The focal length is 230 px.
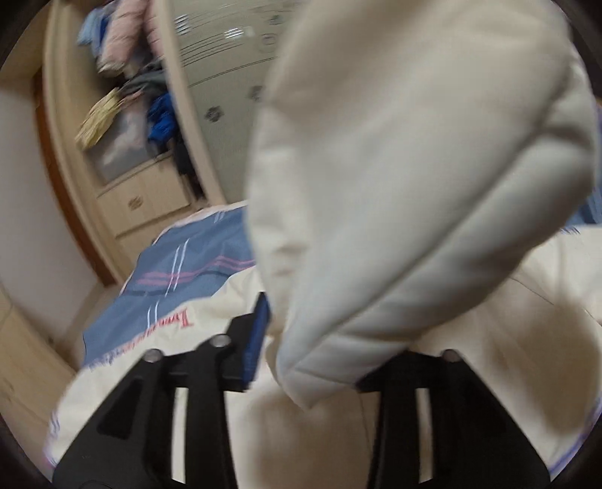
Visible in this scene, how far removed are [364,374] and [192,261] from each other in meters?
0.381

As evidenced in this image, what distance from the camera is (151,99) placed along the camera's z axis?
0.564 m

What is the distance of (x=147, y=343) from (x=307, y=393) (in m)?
0.220

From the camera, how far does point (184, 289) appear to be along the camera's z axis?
1.002 feet

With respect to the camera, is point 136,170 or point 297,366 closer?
point 297,366

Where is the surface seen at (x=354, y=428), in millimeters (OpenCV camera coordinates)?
(37, 129, 116)

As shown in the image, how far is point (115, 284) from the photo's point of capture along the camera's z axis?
4.508ft

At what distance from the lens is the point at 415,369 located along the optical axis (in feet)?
0.204

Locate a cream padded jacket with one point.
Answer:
(414, 182)

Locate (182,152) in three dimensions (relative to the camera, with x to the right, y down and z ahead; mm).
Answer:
(-380, -280, 639)

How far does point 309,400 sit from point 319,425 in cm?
7.6

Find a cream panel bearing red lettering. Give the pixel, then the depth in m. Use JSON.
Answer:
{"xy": [166, 324], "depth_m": 0.230}

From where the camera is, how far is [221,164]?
0.661 metres

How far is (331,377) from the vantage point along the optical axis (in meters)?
0.068

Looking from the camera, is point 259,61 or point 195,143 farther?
point 195,143

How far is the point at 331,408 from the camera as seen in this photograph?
133 millimetres

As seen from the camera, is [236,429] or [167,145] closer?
[236,429]

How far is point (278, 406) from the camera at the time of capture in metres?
0.139

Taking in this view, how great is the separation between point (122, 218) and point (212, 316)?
0.844 metres
